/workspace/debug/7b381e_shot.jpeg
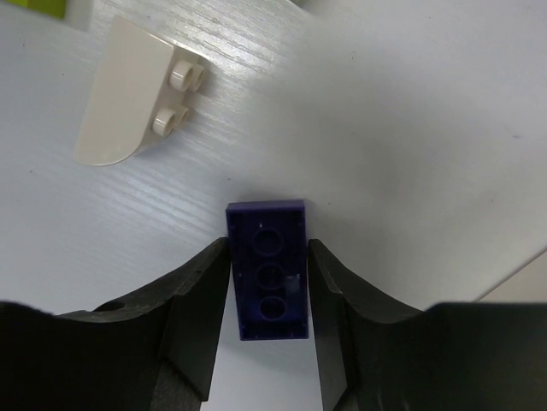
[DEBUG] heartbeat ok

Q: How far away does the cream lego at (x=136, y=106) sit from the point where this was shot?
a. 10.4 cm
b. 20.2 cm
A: a.
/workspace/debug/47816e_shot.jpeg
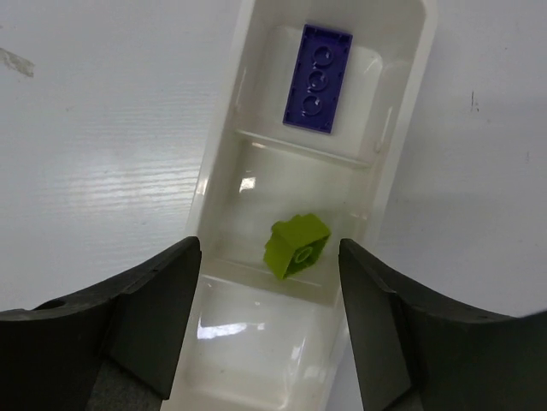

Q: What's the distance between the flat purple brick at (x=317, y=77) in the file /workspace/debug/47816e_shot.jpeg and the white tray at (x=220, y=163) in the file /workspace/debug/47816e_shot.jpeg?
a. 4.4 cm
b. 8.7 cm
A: b.
